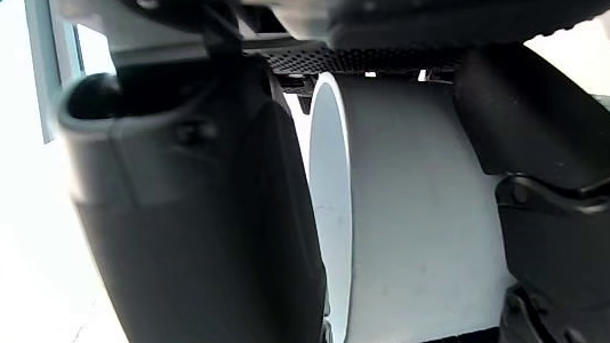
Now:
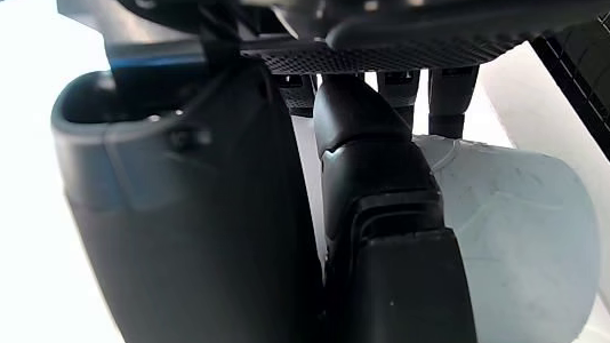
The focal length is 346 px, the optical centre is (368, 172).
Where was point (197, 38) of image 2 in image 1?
on the gripper
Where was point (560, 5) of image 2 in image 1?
on the gripper
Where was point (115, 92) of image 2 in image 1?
on the gripper
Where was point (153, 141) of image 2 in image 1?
on the gripper
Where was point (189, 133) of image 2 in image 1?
on the gripper
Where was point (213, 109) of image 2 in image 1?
on the gripper
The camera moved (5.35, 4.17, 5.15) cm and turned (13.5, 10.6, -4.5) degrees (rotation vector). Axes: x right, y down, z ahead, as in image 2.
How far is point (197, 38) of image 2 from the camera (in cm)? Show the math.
Match in image 1: it moves with the camera, so can't triangulate
Depth ≈ 5.0 cm
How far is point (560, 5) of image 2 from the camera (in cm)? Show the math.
Match in image 1: it moves with the camera, so can't triangulate
Depth ≈ 5.0 cm
